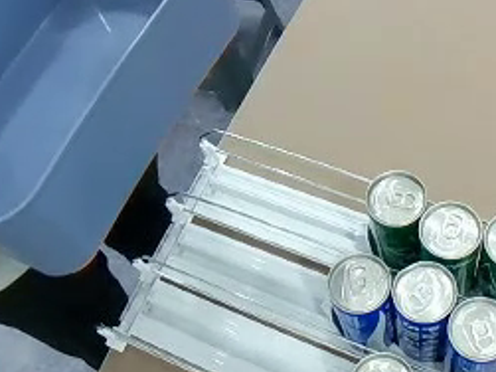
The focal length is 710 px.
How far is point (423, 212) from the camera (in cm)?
58.1
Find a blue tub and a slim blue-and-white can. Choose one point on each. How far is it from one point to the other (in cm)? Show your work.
Blue tub: pixel (44, 92), depth ≈ 56.5 cm
Slim blue-and-white can: pixel (360, 278), depth ≈ 56.6 cm
Gap across the image ≈ 31.9 cm
Depth gap = 56.6 - 56.5 = 0.1 cm
Total distance = sqrt(gap across the image^2 + depth gap^2) = sqrt(31.9^2 + 0.1^2) = 31.9 cm
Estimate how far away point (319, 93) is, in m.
0.80
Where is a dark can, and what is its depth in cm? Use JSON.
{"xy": [479, 329], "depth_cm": 54.1}
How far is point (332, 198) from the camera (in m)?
0.75
